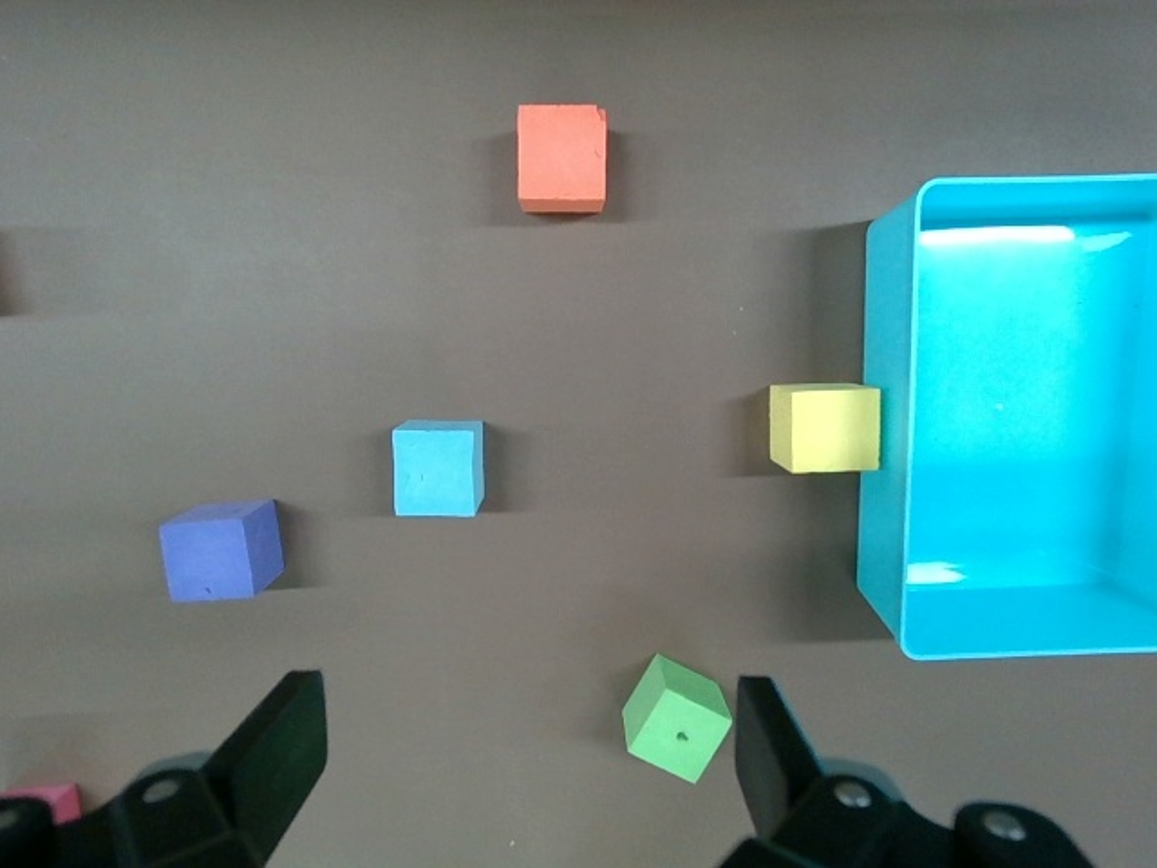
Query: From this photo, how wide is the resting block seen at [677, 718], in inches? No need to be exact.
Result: 3 in
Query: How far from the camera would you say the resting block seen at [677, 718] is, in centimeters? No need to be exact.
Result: 53 cm
